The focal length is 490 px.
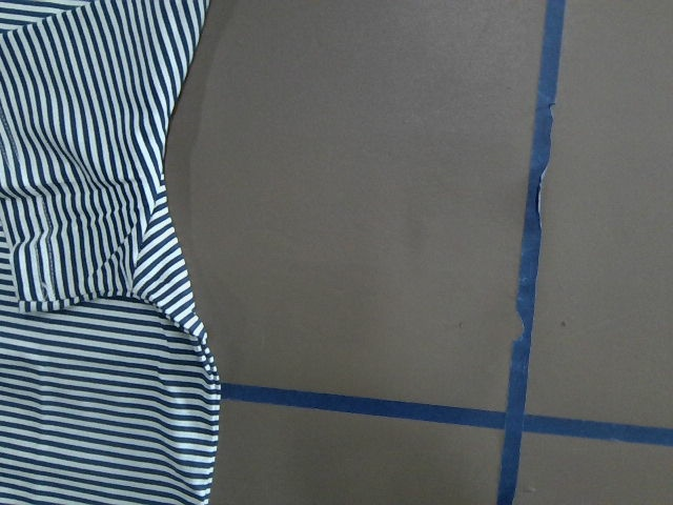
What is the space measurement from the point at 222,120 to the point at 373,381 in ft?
0.57

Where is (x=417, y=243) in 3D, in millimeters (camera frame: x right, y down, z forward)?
(45, -4, 275)

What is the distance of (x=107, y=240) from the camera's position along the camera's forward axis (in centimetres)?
28.3

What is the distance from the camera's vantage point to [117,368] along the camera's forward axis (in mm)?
284

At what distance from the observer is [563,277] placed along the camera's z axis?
0.27m

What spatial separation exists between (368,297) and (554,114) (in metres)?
0.14

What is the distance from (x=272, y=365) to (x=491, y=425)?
12.8 centimetres

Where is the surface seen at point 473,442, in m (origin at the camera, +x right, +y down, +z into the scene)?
(0.077, 0.108, 0.274)

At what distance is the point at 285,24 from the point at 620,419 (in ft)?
0.95

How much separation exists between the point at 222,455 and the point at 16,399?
129 mm

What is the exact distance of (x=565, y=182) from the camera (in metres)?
0.27

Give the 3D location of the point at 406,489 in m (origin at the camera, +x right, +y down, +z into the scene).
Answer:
(0.039, 0.136, 0.277)

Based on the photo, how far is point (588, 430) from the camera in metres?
0.27

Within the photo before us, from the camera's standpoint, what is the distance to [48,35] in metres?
0.28

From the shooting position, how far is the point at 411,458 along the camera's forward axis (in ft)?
0.91

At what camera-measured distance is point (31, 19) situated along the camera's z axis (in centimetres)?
28.6

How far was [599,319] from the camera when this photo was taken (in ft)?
0.88

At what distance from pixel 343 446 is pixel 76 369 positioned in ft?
0.53
